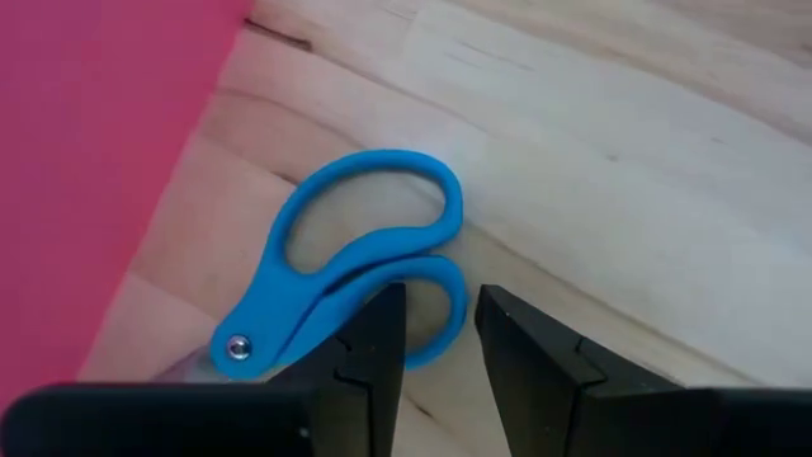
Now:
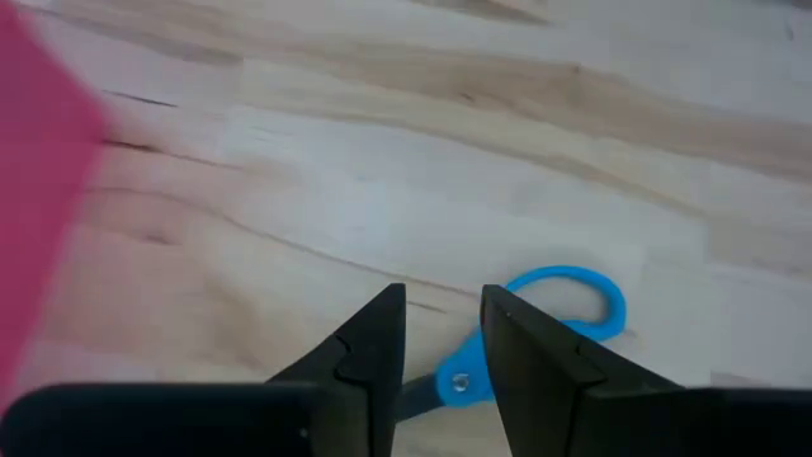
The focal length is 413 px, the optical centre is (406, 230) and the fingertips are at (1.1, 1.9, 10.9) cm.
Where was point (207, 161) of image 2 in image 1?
[377, 79]
